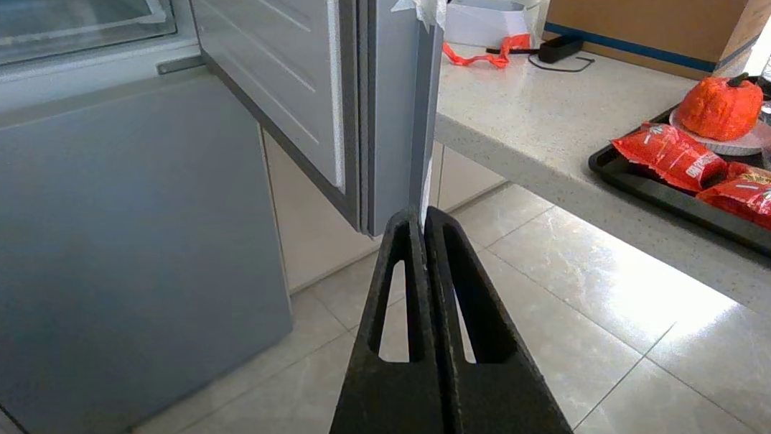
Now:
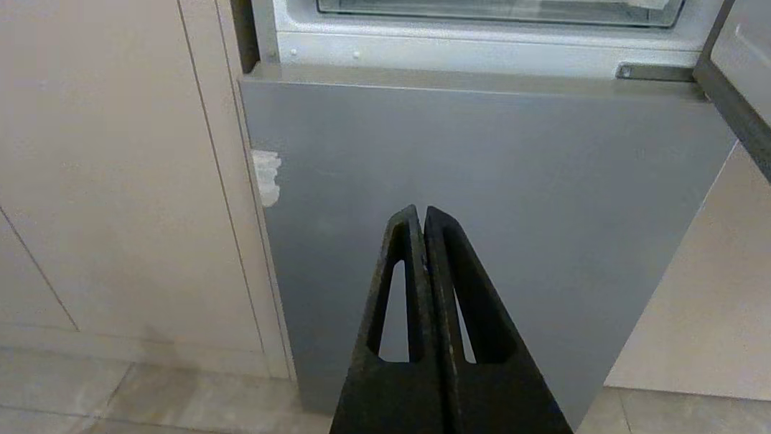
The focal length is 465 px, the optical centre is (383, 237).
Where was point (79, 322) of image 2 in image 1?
hidden
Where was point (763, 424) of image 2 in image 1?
[676, 420]
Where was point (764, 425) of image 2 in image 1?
[677, 421]
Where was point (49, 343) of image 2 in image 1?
hidden
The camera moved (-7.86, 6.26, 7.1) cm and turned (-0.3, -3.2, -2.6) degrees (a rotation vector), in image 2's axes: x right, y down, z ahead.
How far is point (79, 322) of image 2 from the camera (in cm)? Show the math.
Match in image 1: hidden, so can't triangulate
Depth by eye: about 104.3 cm
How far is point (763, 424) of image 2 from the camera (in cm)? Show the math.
Match in image 1: (676, 420)
Lens distortion: small
Corrected for the turn = (676, 420) rotated by (0.3, 3.2, 2.6) degrees = (704, 438)
Parallax in x = 704 - 763 = -59 px
Pixels from centre = 704 - 383 = 321 px
Depth = (focal length * move right - pixels from centre * move ahead) / parallax = (465 * (-7.86) - 321 * 7.1) / (-59) = (-3654.9 - 2279.1) / (-59) = -5934 / (-59) = 100.6 cm
